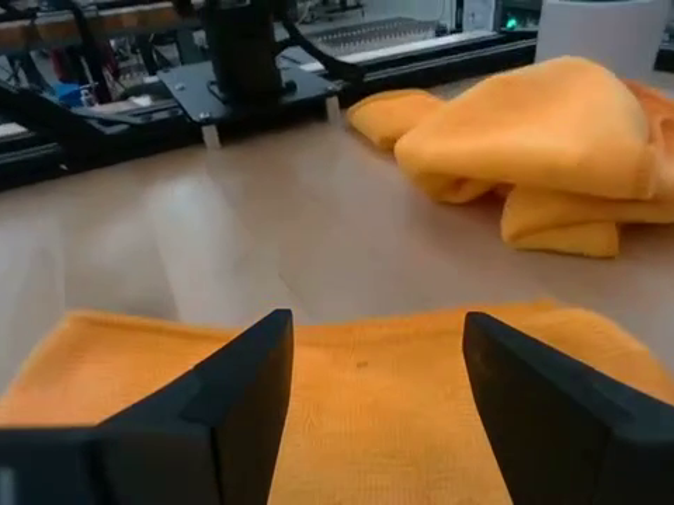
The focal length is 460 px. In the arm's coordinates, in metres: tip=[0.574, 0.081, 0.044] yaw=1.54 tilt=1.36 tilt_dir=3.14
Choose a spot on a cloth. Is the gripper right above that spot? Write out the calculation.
Cloth: at (608, 156)
Where the gripper would land: (403, 449)
Error right in the image ≈ 0.094 m
Error up in the image ≈ 0.091 m
Image right, in the arm's axes = (cos(yaw), sin(yaw)) = (cos(1.54), sin(1.54)) = (0.031, 1.000)
Image up, in the arm's axes = (-sin(yaw), cos(yaw)) = (-1.000, 0.031)
Move = error right · image right + error up · image up = 0.094 · (0.031, 1.000) + 0.091 · (-1.000, 0.031) = (-0.088, 0.097) m
Goal = tip + move = (0.574, 0.081) + (-0.088, 0.097) = (0.486, 0.178) m
Length of the move = √((-0.088)² + 0.097²) = 0.131 m
Lined up (within 0.02 m)? 0.131 ≥ 0.02, so no
